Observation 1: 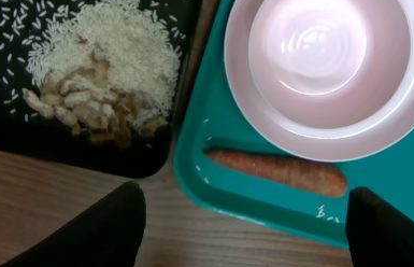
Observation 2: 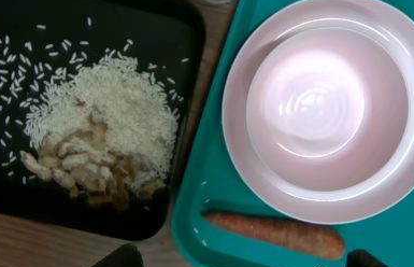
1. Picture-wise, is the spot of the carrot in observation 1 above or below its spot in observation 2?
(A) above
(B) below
A
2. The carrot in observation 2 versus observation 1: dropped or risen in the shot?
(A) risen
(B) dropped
B
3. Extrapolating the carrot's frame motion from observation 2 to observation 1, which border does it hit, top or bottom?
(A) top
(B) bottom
A
